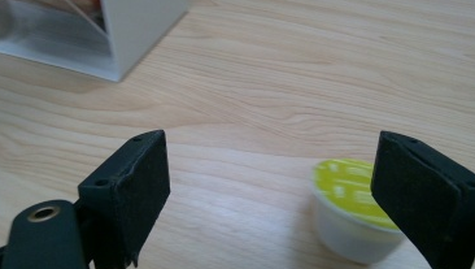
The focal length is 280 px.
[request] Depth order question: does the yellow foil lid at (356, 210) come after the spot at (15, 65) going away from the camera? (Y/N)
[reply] N.
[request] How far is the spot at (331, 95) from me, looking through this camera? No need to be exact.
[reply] Roughly 0.22 meters.
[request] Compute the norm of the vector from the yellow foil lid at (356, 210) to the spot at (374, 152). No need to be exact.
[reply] Roughly 0.08 meters.
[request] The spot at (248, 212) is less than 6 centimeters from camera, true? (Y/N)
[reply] N.
